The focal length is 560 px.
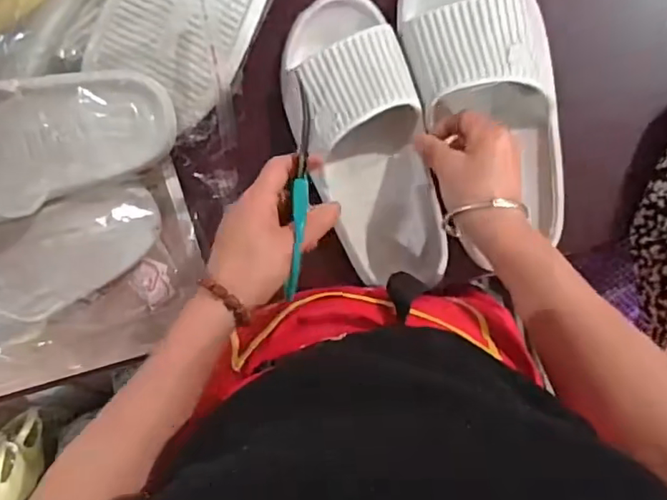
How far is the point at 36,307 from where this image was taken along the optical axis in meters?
0.473

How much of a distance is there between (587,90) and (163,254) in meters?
0.576

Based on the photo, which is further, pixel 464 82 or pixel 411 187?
pixel 411 187

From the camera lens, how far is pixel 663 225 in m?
0.503

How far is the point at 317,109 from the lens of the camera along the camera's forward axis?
18.71 inches

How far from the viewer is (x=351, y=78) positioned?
1.554 ft

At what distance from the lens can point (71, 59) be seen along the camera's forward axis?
0.446 meters

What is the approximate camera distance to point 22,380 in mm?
517

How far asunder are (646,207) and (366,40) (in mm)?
273

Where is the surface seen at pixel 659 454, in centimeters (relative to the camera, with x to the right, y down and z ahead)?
(17.5, 11.4, 32.6)

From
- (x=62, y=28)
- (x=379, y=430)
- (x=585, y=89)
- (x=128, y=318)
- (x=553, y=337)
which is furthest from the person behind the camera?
(x=585, y=89)

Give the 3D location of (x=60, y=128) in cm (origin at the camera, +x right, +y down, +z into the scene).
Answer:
(-21.9, -9.7, 42.9)

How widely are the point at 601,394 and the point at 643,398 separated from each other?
0.021m

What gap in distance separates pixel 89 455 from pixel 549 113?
1.424 ft

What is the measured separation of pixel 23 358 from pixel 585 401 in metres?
0.473

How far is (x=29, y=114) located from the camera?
0.416 metres

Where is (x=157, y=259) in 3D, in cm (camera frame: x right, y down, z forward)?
(-17.1, 0.9, 52.2)

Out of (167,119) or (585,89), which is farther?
(585,89)

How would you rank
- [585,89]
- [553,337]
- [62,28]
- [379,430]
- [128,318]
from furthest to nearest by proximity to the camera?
[585,89] → [128,318] → [62,28] → [553,337] → [379,430]

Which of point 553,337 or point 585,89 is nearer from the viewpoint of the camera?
point 553,337

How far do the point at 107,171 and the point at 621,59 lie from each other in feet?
2.039

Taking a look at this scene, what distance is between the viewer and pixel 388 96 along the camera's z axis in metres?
0.468

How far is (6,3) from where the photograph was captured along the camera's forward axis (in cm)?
43.5
